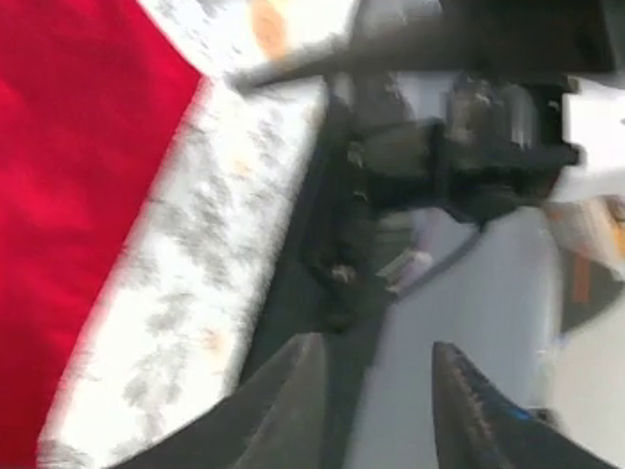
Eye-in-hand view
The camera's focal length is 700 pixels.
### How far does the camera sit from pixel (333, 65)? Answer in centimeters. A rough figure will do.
21 cm

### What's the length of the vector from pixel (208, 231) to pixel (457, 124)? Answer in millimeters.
170 mm

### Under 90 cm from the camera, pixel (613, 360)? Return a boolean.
False

